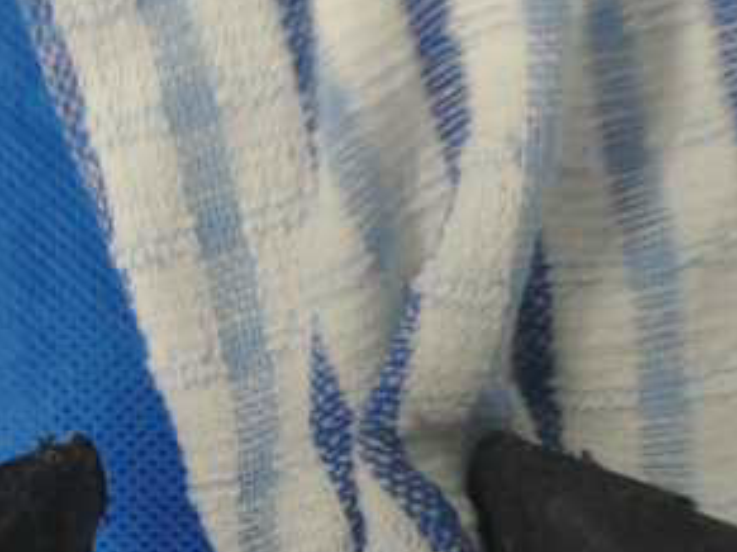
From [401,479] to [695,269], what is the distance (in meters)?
0.039

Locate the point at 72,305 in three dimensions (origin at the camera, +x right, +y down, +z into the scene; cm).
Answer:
(-3.2, 0.3, 17.9)

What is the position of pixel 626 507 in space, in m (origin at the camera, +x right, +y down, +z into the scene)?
(0.020, 0.018, 0.128)

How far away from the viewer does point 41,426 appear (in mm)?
179

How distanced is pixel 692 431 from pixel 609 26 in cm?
4.2

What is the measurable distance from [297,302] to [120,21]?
0.032 metres

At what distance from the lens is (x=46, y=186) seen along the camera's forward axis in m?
0.179

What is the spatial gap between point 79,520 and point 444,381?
0.036 metres

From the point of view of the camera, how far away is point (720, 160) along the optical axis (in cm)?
17.0

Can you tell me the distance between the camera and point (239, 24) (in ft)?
0.528

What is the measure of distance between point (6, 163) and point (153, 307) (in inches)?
1.08

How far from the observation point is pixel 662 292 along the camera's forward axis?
170mm

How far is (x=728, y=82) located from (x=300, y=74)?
4.4 centimetres

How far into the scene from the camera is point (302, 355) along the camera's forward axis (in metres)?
0.162

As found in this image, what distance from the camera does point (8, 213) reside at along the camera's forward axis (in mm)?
180

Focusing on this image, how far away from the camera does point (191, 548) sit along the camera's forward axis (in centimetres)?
17.7

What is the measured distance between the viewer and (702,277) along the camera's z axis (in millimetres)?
170

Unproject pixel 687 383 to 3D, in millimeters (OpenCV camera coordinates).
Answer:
(33, 11, 170)
